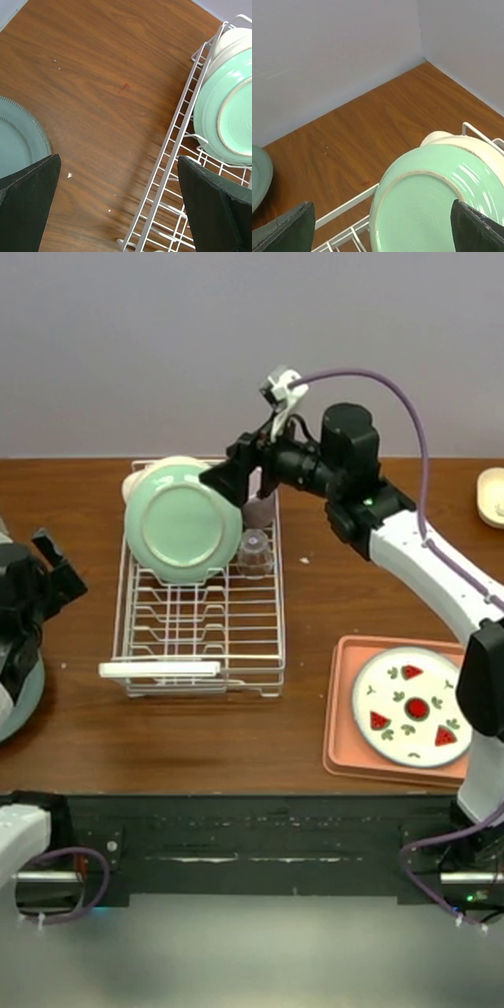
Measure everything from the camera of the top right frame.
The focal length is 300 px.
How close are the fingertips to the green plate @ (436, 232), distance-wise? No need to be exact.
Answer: around 19 cm
